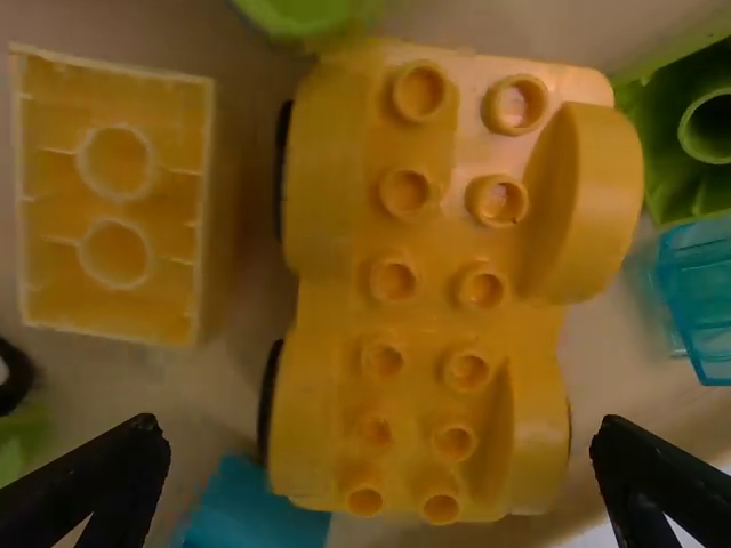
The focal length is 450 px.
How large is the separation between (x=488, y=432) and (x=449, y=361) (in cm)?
1.8

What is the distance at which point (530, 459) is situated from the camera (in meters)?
0.083

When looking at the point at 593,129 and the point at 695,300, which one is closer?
the point at 593,129

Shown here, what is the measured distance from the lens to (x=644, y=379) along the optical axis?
0.114 metres

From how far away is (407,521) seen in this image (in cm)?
12.6

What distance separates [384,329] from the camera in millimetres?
86

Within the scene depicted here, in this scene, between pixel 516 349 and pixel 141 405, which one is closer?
pixel 516 349

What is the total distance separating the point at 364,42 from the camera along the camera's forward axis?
0.072 m

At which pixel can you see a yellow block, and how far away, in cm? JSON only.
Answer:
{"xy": [166, 193], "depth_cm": 7.8}

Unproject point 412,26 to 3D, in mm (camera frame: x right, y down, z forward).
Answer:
(8, -51, 90)

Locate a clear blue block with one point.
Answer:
(699, 292)

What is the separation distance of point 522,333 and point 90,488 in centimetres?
7.9

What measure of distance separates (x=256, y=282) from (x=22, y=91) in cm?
5.4

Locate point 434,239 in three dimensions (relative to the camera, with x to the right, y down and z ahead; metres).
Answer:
(0.011, -0.007, 0.081)

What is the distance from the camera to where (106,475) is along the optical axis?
7.5cm

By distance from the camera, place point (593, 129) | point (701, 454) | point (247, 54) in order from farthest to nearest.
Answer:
point (701, 454) → point (247, 54) → point (593, 129)

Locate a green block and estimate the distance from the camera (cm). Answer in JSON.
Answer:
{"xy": [685, 170], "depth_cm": 9.0}

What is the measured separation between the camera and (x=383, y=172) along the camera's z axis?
0.077 metres

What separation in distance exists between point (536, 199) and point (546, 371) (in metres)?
0.034

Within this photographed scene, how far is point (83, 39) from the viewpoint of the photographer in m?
0.090
